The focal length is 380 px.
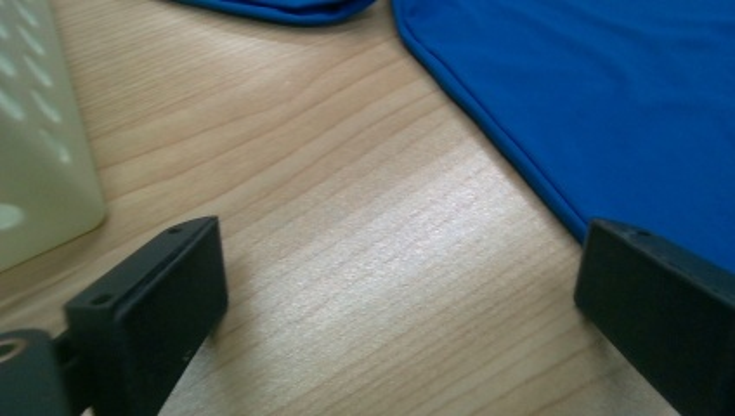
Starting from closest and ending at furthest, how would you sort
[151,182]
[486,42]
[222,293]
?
[222,293]
[151,182]
[486,42]

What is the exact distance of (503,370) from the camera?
0.090 meters

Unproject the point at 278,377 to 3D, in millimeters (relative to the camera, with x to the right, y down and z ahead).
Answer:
(-21, 41, 90)

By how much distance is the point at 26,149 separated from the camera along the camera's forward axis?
0.082 meters

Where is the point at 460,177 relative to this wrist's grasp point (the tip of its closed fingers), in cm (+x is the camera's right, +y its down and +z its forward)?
(1.8, -1.6, 0.3)

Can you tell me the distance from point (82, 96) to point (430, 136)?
0.122m

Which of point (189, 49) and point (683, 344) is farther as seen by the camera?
point (189, 49)

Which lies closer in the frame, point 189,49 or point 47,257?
point 47,257

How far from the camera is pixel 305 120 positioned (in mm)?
125

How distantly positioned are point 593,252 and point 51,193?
0.413ft

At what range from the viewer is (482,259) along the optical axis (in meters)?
0.103

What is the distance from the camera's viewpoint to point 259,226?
0.108 meters

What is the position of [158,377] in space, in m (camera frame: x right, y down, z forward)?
(-0.035, 0.028, 0.062)

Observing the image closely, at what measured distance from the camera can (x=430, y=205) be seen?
0.111m

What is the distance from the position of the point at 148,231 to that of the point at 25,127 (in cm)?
3.7

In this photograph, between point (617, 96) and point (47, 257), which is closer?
point (47, 257)

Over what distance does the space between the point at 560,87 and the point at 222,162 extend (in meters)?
0.118

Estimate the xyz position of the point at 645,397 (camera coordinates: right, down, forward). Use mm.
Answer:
(66, 45, 88)

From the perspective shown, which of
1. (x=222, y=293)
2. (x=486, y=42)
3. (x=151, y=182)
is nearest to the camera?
(x=222, y=293)

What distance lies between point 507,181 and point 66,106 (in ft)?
0.449

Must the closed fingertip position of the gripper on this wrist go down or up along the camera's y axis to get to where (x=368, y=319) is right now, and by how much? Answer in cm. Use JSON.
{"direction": "down", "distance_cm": 2.2}

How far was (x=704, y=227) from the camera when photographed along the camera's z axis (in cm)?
10.8

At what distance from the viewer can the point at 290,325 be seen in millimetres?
95

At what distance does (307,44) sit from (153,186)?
0.248 feet

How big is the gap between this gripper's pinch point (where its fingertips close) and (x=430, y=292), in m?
0.022

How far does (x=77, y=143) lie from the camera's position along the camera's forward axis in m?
0.109

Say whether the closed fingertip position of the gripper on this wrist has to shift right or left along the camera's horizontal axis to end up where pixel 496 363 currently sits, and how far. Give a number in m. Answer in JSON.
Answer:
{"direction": "right", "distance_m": 0.021}
